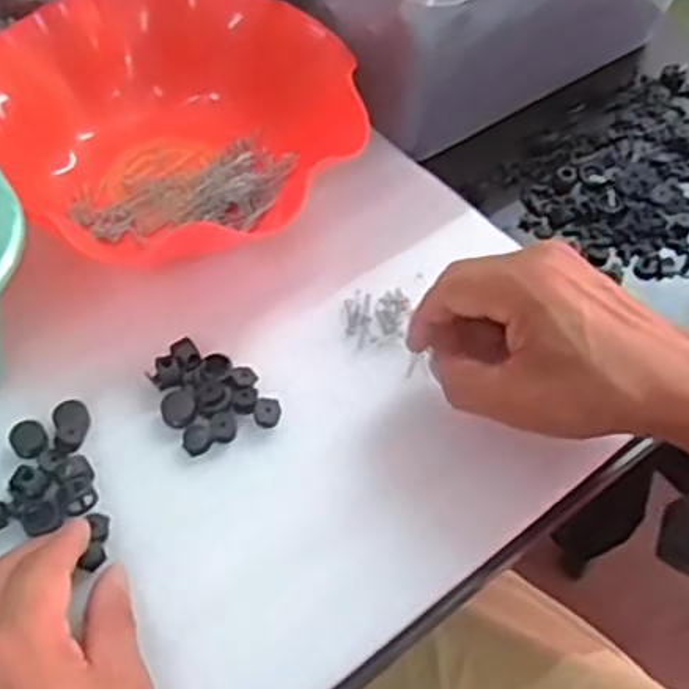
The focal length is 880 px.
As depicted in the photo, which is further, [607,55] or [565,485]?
[607,55]

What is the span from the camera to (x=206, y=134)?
55.6cm

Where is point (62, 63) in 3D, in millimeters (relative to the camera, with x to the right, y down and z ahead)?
(-180, -179, 548)

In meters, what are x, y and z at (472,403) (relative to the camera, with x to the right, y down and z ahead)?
(0.058, 0.026, 0.399)

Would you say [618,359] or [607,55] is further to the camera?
[607,55]

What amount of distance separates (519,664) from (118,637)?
23.5 cm

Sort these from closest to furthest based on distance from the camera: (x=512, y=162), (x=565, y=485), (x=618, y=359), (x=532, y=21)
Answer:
(x=618, y=359) → (x=565, y=485) → (x=532, y=21) → (x=512, y=162)

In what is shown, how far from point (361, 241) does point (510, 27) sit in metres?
0.150

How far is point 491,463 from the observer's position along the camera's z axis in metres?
0.432

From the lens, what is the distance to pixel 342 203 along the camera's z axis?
1.739 feet

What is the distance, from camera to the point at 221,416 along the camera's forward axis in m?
0.434

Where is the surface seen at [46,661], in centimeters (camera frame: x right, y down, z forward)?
(-10.1, 10.7, 30.4)

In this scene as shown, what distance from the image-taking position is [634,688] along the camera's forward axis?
19.03 inches

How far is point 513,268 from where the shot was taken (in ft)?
1.209

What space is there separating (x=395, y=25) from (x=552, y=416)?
0.240 meters

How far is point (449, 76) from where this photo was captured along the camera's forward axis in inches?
19.85

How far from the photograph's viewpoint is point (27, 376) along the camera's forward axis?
0.434 metres

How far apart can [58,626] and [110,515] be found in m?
0.094

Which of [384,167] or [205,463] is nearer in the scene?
[205,463]

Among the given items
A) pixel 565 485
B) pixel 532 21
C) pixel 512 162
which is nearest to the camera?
pixel 565 485

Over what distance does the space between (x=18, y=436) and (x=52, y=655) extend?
0.142 m

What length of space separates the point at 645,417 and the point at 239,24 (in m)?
0.356

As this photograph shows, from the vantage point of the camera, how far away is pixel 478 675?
491 mm
